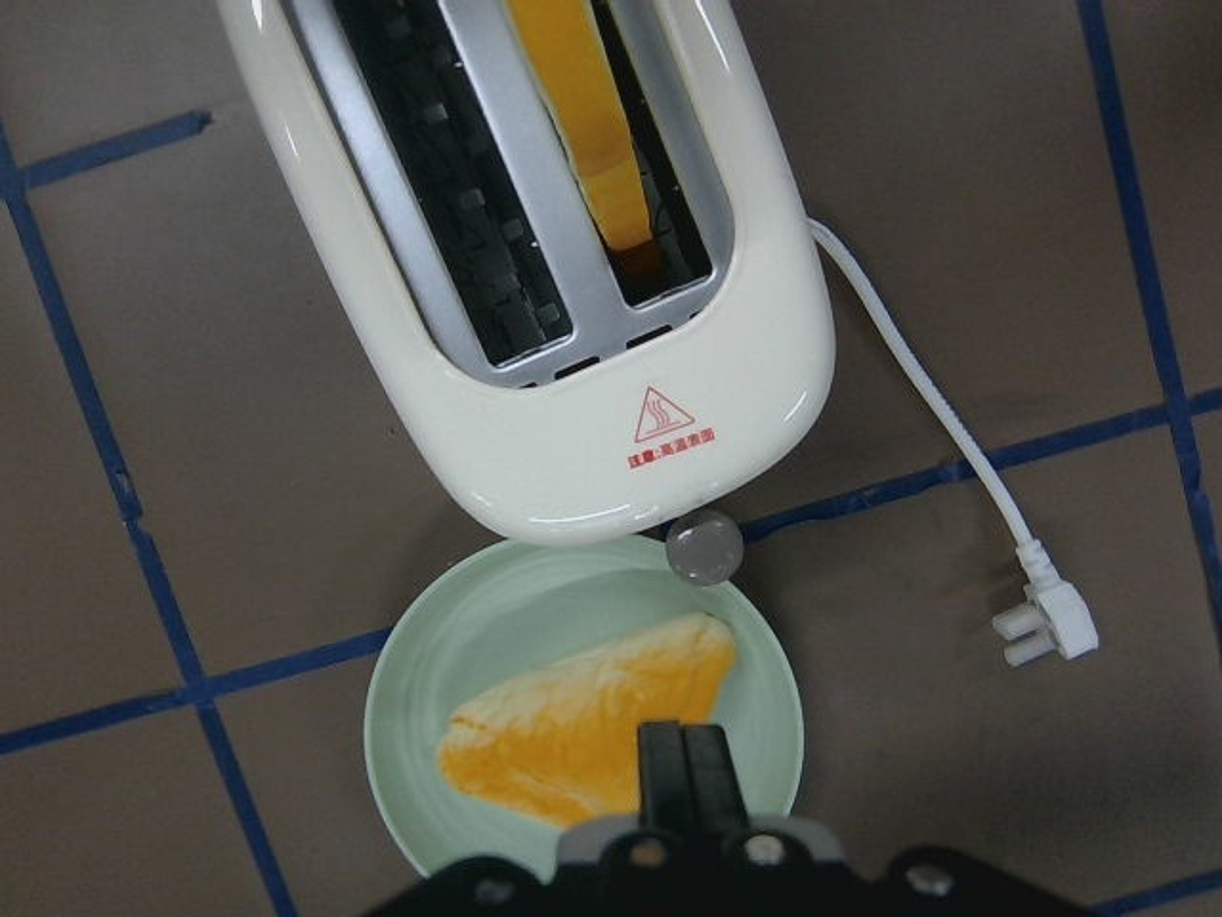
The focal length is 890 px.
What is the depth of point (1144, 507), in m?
0.411
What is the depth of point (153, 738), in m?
0.426
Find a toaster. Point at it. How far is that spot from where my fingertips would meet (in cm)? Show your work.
Where the fingertips would meet: pixel (680, 778), depth ~ 16.0 cm
Toaster: pixel (573, 383), depth ~ 24.5 cm
Forward = object depth - fingertip depth = 24.5 - 16.0 = 8.5 cm
Right of the fingertips ~ -2.3 cm
Down from the fingertips ~ -7.8 cm
Straight-line distance = sqrt(forward**2 + right**2 + down**2) = sqrt(8.5**2 + (-2.3)**2 + (-7.8)**2) = 11.8 cm
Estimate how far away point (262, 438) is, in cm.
40.7
